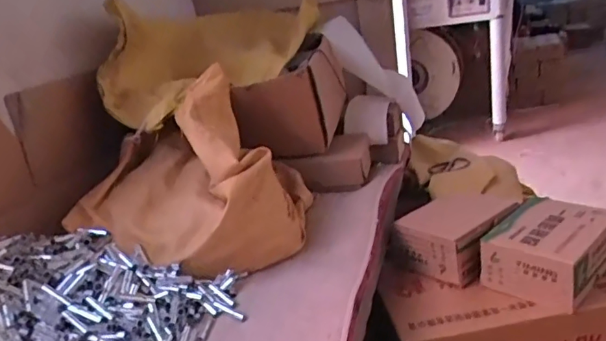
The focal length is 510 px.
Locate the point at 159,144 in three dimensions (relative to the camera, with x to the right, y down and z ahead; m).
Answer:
(-0.218, -0.039, 0.770)

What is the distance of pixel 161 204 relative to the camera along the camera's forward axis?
0.70 m

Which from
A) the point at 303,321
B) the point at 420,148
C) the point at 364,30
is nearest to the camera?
the point at 303,321

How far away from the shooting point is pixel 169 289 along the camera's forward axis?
636mm

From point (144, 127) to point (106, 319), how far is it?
0.29 m

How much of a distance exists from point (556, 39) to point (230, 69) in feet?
6.81

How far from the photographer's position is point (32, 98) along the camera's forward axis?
2.375 ft

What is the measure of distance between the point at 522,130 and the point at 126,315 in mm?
1870

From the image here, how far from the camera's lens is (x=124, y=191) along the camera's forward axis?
2.381ft

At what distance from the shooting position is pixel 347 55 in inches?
38.92

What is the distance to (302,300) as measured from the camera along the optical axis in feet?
2.08

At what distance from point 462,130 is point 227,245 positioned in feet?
6.55

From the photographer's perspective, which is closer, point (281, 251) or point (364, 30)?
point (281, 251)

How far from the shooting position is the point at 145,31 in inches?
39.09

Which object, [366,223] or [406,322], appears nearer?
[406,322]

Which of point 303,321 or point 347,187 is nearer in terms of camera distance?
point 303,321

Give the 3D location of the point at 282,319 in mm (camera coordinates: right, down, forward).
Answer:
(-24, 179, 605)

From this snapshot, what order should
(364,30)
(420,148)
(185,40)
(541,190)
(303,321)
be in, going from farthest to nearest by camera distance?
(541,190) → (364,30) → (420,148) → (185,40) → (303,321)

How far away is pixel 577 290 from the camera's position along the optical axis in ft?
2.17

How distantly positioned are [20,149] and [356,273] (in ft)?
1.68

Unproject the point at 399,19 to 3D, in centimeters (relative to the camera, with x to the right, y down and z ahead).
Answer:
(36.2, -56.4, 191.0)

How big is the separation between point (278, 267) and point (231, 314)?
0.11m

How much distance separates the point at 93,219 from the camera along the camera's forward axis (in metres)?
0.69
